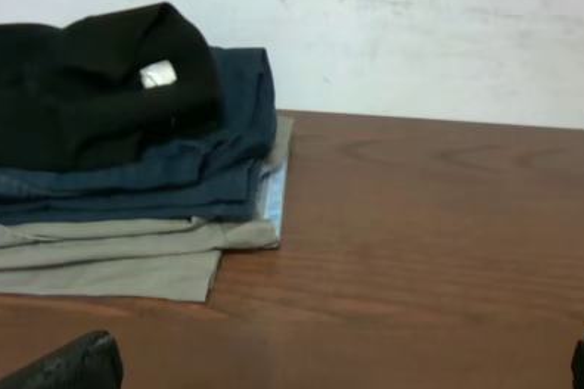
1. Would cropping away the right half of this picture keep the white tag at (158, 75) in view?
yes
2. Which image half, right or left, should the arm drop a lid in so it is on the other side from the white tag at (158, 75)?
right
